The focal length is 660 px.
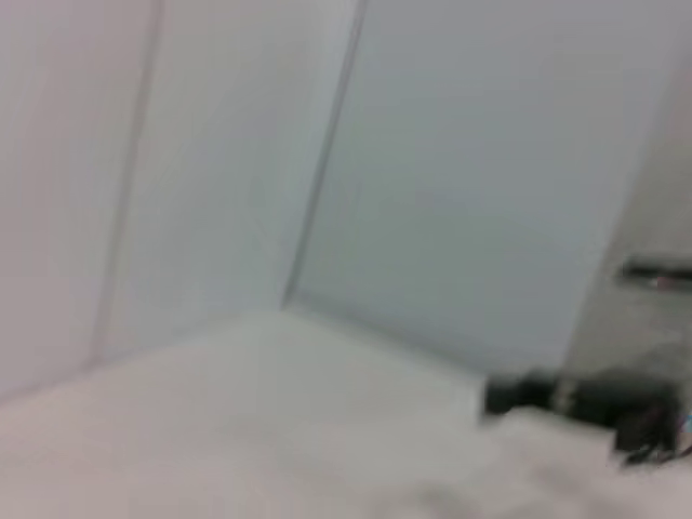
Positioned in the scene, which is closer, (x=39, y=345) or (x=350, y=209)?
(x=39, y=345)

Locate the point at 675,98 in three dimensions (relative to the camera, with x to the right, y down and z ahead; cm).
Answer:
(39.5, -19.3, 78.2)

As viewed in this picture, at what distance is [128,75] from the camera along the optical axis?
1.656 feet

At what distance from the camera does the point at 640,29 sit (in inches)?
30.62

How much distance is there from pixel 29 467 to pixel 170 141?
0.284 m

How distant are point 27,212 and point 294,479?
283 mm

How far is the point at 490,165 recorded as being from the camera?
849 mm

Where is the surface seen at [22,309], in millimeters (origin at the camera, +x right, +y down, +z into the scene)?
(-240, 35, 504)

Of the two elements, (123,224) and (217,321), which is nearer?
(123,224)

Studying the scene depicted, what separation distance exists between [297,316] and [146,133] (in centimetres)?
35.9

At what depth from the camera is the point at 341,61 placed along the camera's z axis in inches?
33.12

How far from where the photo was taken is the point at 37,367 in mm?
545

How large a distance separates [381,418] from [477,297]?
0.295 m

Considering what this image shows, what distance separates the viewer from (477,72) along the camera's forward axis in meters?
0.836

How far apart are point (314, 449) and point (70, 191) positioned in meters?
0.289

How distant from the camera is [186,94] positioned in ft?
1.892

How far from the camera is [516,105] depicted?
32.64 inches

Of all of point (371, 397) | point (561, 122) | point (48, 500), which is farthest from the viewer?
point (561, 122)

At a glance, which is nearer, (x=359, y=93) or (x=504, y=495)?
(x=504, y=495)

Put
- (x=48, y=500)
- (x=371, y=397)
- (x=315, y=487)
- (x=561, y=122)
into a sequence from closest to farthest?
(x=48, y=500) < (x=315, y=487) < (x=371, y=397) < (x=561, y=122)

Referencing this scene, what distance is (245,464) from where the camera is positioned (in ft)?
1.724

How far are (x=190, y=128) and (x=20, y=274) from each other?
19.9cm

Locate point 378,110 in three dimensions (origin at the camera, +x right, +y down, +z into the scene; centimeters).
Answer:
(5.4, -20.3, 88.0)
